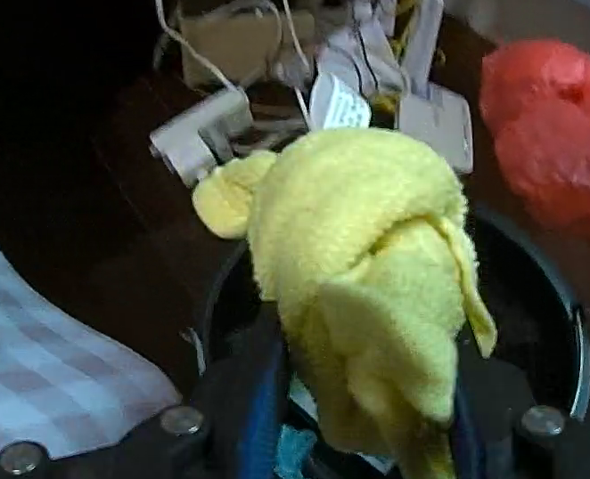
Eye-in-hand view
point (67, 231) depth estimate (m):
0.630
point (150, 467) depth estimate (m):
0.072
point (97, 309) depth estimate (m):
0.576
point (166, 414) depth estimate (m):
0.084
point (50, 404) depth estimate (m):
0.136
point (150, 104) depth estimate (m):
0.760
